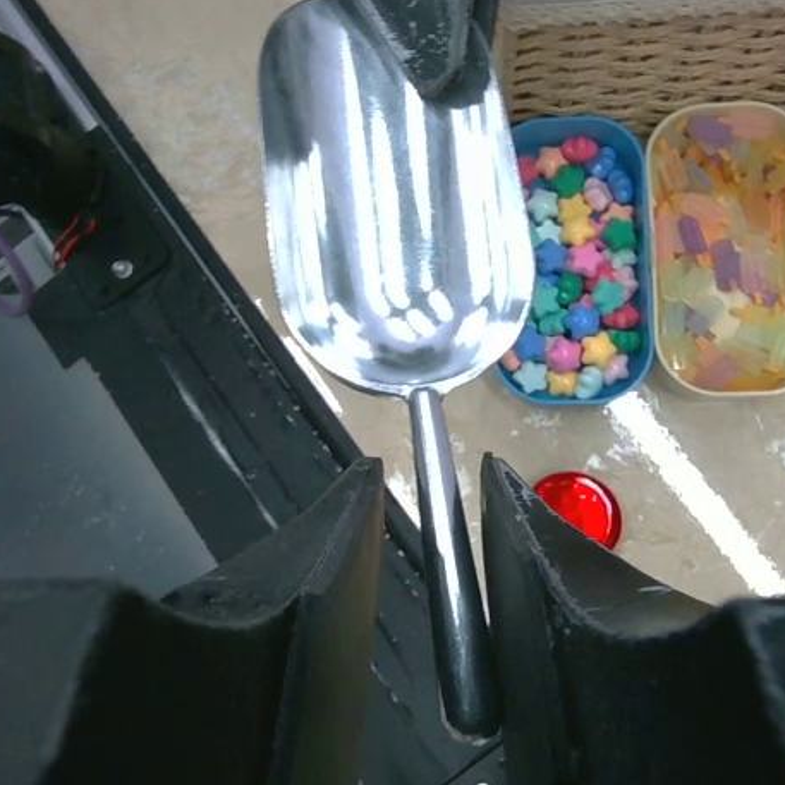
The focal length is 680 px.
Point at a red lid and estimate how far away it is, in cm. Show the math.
Position in the image: (586, 505)
Edge pixels: (546, 477), (620, 526)
Size in the image = sqrt((620 - 546)**2 + (526 - 477)**2) = 89 px
Real size ~ 5.8 cm
Distance = focal length * real size / size in the image = 680 * 5.8 / 89 = 44.3 cm
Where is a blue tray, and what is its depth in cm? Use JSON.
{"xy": [541, 133], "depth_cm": 45.4}
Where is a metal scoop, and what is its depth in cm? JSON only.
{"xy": [399, 241], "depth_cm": 16.1}
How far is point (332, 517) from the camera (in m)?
0.11
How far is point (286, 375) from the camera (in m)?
0.49
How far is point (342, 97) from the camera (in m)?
0.17
